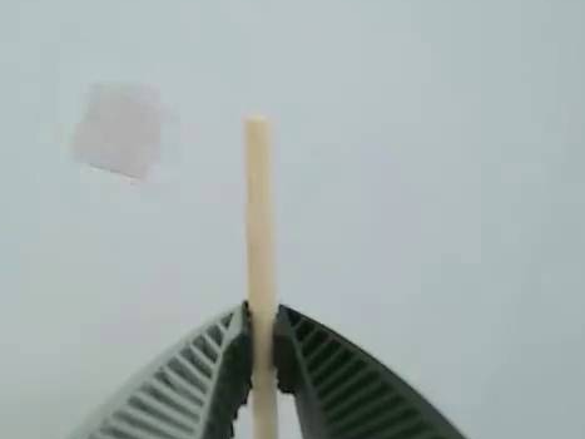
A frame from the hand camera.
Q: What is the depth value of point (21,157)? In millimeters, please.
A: 388 millimeters
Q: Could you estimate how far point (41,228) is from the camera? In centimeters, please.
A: 40.1 centimeters
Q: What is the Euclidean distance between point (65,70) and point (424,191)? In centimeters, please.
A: 32.5 centimeters
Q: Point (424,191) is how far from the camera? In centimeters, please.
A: 53.8 centimeters
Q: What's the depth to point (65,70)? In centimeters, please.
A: 39.4 centimeters
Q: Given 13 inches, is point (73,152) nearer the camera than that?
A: no
